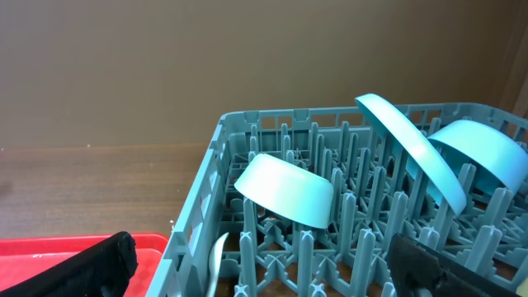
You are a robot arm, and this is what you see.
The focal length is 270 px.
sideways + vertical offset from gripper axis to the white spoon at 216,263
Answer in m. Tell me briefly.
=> Go 0.046 metres left and 0.147 metres down.
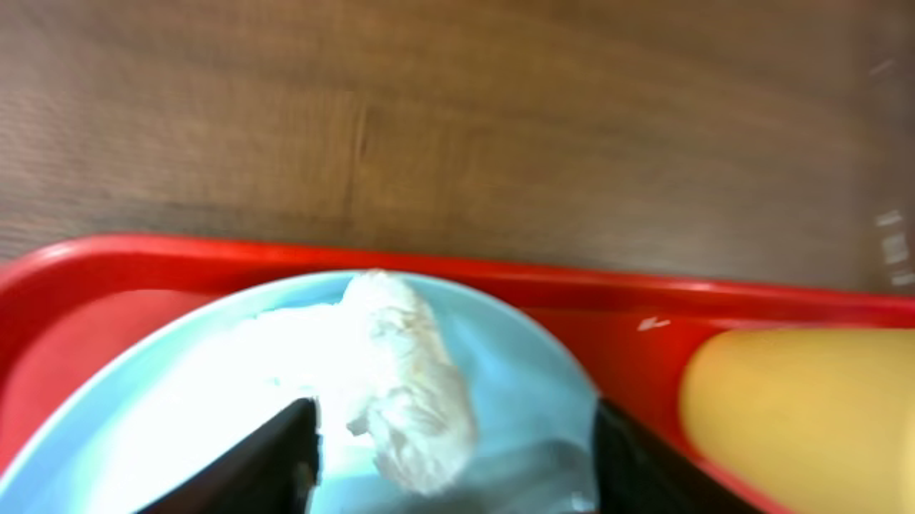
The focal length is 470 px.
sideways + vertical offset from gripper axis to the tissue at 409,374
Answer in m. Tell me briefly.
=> Go 0.010 metres left and 0.004 metres up.
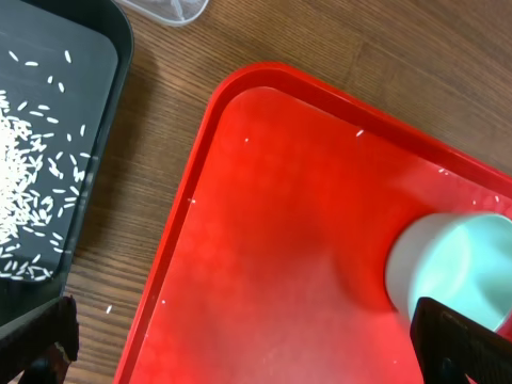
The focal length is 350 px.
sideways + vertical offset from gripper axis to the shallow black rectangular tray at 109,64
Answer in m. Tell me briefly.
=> Go 0.086 metres left and 0.050 metres up.
